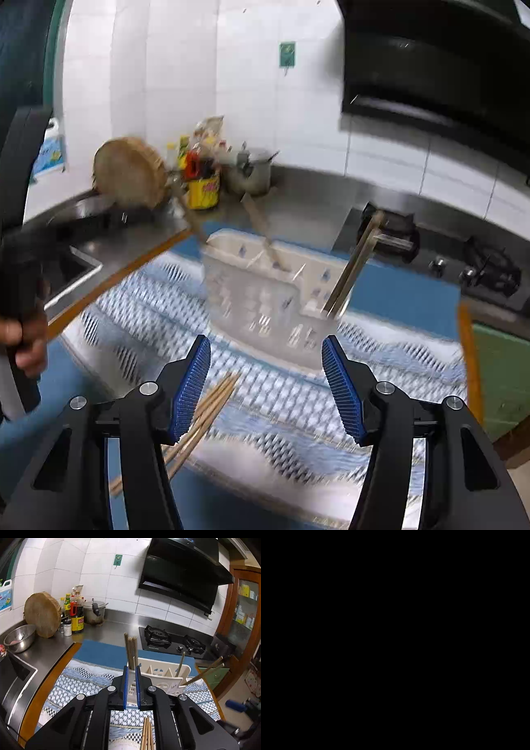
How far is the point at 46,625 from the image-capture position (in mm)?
454

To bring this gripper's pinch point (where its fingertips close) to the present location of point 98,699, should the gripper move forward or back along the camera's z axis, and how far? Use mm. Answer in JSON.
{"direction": "back", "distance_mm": 68}

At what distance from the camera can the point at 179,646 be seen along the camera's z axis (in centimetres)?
72.9

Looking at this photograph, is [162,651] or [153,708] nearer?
[153,708]

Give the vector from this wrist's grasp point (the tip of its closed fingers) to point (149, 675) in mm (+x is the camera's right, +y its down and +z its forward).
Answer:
(41, 38, 88)

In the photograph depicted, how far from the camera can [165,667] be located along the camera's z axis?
286 millimetres

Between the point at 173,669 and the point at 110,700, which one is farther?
the point at 173,669

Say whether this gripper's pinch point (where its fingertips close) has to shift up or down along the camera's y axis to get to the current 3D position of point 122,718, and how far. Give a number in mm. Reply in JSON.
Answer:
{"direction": "down", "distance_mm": 186}

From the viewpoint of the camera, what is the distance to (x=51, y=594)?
0.48 meters

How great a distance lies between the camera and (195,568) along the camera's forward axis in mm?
641

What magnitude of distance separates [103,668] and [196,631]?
3.756 ft

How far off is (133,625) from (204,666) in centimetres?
77.5

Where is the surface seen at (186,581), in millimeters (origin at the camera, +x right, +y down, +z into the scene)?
(536, -604, 744)

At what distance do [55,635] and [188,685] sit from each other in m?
0.86

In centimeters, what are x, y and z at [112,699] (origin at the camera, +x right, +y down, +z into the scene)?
(-1.5, 4.4, 6.9)

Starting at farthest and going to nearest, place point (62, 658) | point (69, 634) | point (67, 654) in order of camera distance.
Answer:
1. point (69, 634)
2. point (67, 654)
3. point (62, 658)

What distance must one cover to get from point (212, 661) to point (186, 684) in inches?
28.91

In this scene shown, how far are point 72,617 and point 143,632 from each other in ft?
2.00

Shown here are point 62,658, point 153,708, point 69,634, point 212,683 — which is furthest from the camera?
point 212,683

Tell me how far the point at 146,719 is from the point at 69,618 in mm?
703

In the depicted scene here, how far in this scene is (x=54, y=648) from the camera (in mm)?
443

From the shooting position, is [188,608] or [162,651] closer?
[162,651]

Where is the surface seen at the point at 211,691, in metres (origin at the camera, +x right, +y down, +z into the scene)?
(0.428, 0.255, 0.365)

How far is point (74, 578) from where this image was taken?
0.69 metres

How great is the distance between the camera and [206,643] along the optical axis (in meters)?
1.10

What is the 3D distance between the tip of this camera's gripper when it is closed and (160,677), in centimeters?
12.2

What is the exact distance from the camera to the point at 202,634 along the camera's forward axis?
107.0cm
